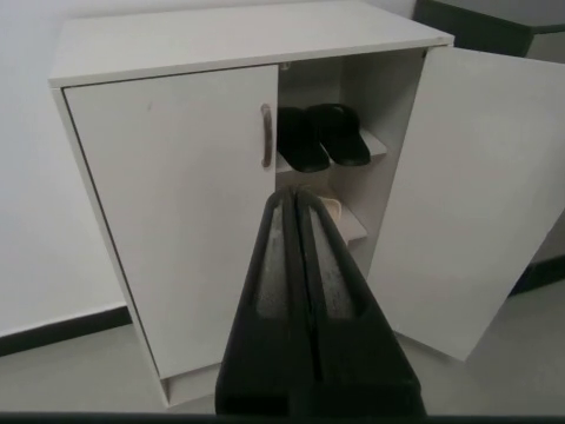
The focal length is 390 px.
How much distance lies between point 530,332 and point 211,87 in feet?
2.836

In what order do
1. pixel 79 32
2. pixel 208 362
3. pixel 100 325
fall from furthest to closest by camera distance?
pixel 100 325 > pixel 208 362 > pixel 79 32

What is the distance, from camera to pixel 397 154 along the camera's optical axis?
20.67 inches

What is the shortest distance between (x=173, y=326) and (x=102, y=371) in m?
0.305

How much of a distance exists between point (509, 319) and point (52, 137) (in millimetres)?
950

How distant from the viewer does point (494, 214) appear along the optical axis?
0.495m

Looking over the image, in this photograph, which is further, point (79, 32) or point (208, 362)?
point (208, 362)

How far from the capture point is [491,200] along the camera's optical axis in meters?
0.487

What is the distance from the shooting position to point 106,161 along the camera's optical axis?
1.130 ft

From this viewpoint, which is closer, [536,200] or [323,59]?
[536,200]

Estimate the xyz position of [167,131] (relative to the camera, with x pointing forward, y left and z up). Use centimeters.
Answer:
(35.3, 10.6, 7.4)

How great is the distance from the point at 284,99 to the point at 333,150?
15.1cm

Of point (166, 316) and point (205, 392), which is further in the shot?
point (205, 392)

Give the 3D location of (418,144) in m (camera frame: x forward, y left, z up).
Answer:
(0.485, -0.165, 0.083)

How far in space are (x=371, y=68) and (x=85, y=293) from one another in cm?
63.1

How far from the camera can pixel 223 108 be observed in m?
0.363

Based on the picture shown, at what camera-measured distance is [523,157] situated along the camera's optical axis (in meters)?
0.443

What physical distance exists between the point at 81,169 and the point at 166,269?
0.163m

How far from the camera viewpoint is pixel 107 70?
0.305m

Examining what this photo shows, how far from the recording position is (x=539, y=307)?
2.966 feet

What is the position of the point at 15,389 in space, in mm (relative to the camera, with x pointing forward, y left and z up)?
(683, 491, -326)

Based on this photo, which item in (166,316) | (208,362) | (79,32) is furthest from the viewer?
(208,362)

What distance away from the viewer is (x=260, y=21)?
446 millimetres
